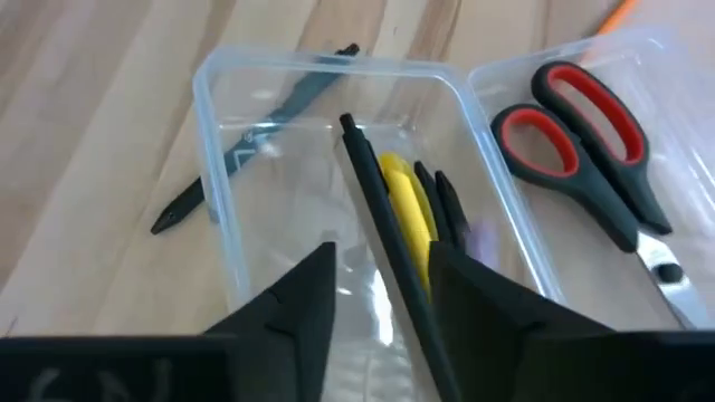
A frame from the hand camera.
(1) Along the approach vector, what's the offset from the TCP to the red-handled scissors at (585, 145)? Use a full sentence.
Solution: In the pointing direction, the distance still to close between the jaws and the red-handled scissors at (585, 145) is 9 centimetres.
